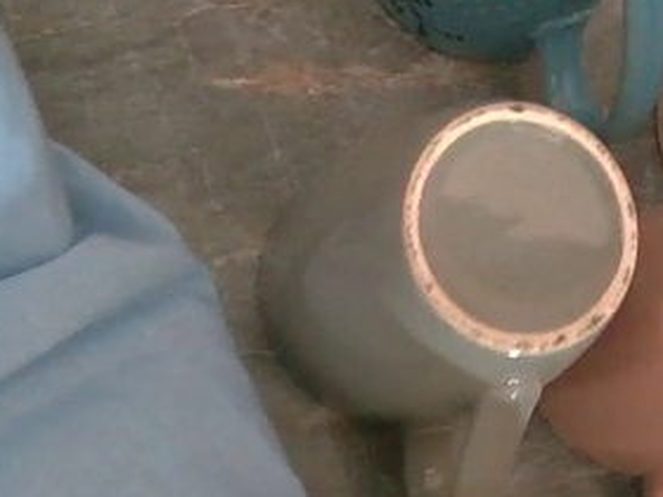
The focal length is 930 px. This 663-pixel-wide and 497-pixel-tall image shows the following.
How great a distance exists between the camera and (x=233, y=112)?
28.7 centimetres

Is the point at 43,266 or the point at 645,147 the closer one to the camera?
the point at 43,266

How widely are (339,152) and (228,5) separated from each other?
0.178 feet

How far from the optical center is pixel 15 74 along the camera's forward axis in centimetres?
21.3

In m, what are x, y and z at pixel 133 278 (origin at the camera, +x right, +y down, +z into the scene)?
(-0.047, 0.008, 0.230)

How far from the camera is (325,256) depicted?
0.216m

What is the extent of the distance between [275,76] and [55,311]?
0.109 m

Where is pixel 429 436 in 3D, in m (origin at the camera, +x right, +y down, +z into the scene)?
(0.026, 0.050, 0.242)

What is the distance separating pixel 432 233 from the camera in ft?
0.607

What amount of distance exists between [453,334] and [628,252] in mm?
43

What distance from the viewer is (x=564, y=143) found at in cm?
19.4

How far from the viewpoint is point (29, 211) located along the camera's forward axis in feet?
0.716

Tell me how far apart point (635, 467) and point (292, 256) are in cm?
12.3

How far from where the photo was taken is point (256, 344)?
276 millimetres

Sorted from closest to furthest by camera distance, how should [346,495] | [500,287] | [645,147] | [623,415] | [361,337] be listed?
[500,287] → [361,337] → [623,415] → [346,495] → [645,147]

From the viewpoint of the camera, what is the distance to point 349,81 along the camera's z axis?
0.973 ft

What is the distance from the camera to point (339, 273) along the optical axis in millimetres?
209

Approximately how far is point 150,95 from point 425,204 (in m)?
0.125

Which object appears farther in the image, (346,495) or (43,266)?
(346,495)

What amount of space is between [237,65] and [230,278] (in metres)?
0.064

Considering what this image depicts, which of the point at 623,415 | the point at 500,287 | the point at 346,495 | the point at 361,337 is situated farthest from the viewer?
the point at 346,495

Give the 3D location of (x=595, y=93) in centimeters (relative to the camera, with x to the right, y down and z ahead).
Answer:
(8.9, -5.2, 31.4)

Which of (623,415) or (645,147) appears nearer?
(623,415)
